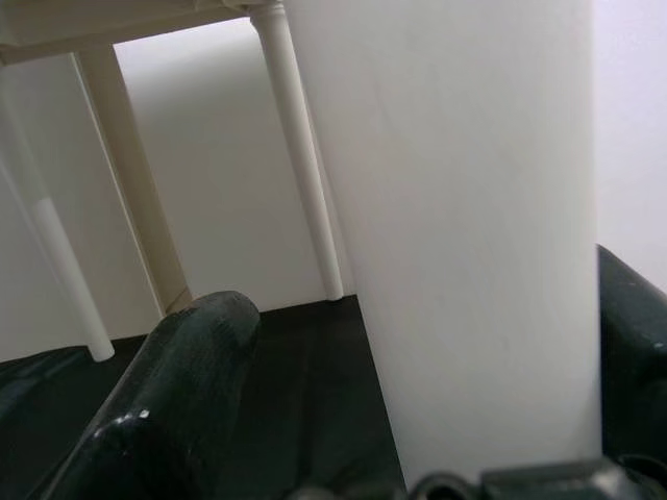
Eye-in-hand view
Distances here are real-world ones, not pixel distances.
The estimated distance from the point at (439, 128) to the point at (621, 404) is 4.8 centimetres.
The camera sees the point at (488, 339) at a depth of 6.2 centimetres.
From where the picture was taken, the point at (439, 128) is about 5.8 centimetres away.
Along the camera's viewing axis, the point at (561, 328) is 6.1 centimetres out.
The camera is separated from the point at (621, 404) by 6.1 centimetres.
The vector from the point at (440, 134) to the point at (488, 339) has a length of 3.0 centimetres.
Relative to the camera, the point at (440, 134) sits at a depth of 5.8 centimetres.
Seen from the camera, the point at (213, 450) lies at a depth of 6.9 centimetres.
